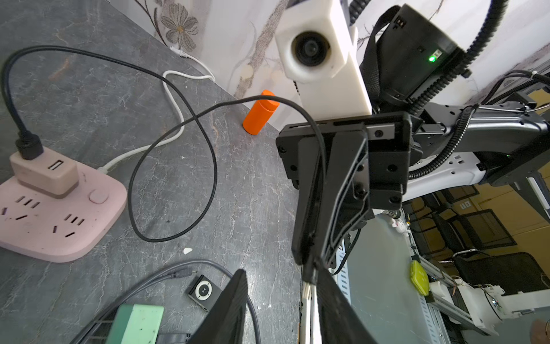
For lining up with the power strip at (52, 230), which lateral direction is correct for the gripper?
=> left
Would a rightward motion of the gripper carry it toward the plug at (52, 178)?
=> no
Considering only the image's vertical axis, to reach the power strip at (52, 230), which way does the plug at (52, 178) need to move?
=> down
